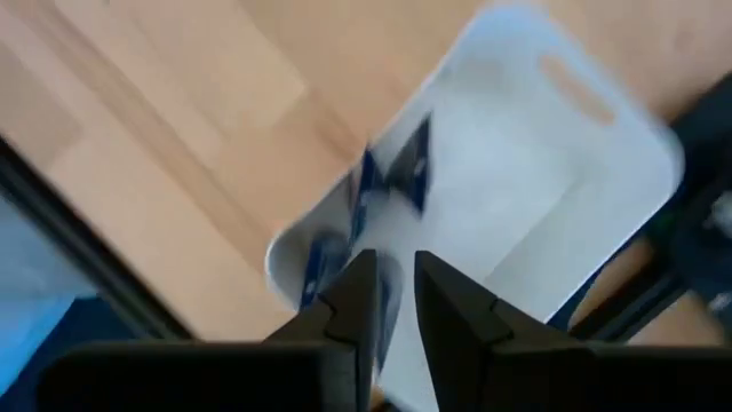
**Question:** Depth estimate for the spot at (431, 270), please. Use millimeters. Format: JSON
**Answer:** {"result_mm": 91}

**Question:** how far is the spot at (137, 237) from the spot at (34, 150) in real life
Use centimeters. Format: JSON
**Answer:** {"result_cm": 9.6}

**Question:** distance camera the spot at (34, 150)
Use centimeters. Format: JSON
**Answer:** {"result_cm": 26.8}

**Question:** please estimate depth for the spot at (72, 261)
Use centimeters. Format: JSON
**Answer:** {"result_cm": 27.1}

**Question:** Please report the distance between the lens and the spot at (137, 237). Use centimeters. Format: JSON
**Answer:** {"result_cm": 27.3}

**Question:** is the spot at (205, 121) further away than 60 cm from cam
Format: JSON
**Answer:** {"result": false}

